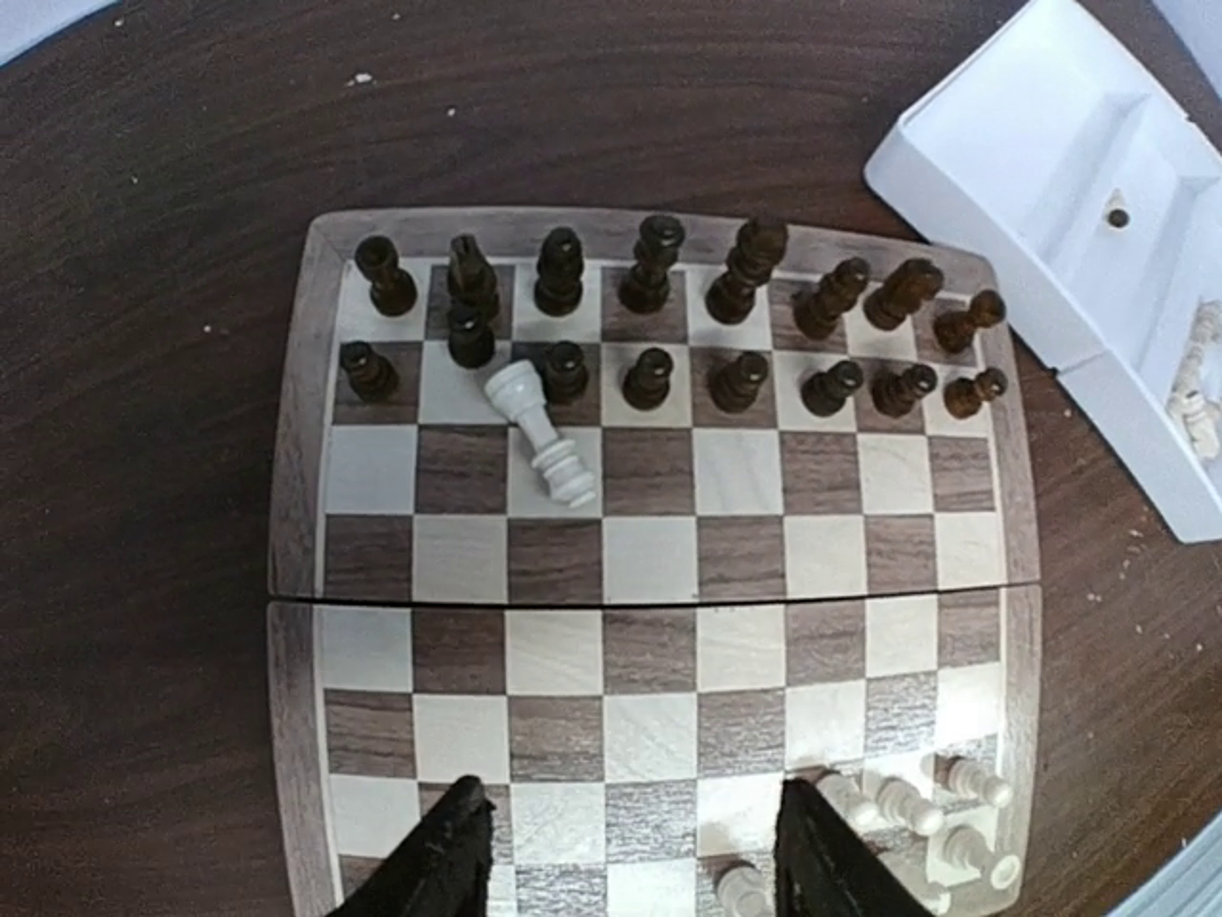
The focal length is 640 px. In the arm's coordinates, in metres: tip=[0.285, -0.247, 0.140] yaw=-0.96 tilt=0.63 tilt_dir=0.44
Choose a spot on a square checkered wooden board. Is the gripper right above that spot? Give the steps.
Square checkered wooden board: pixel (409, 497)
Spot straight below the gripper: (596, 707)
Error right in the picture ≈ -0.061 m
Error up in the picture ≈ 0.066 m
Picture right, in the arm's axes = (cos(yaw), sin(yaw)) = (cos(-0.96), sin(-0.96)) = (0.574, -0.819)
Picture up, in the arm's axes = (-sin(yaw), cos(yaw)) = (0.819, 0.574)
Move = error right · picture right + error up · picture up = -0.061 · (0.574, -0.819) + 0.066 · (0.819, 0.574) = (0.019, 0.088) m
Target = tip + move = (0.285, -0.247) + (0.019, 0.088) = (0.304, -0.159) m
Distance to move = √(0.019² + 0.088²) = 0.090 m
Lined up (within 0.02 m)? 0.090 ≥ 0.02, so no
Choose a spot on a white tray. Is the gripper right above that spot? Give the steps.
White tray: pixel (1051, 132)
Spot straight below the gripper: (596, 707)
Error right in the picture ≈ 0.274 m
Error up in the picture ≈ 0.300 m
Picture right, in the arm's axes = (cos(yaw), sin(yaw)) = (cos(-0.96), sin(-0.96)) = (0.574, -0.819)
Picture up, in the arm's axes = (-sin(yaw), cos(yaw)) = (0.819, 0.574)
Move = error right · picture right + error up · picture up = 0.274 · (0.574, -0.819) + 0.300 · (0.819, 0.574) = (0.403, -0.052) m
Target = tip + move = (0.285, -0.247) + (0.403, -0.052) = (0.688, -0.299) m
Distance to move = √(0.403² + (-0.052)²) = 0.406 m
Lined up (within 0.02 m)? 0.406 ≥ 0.02, so no
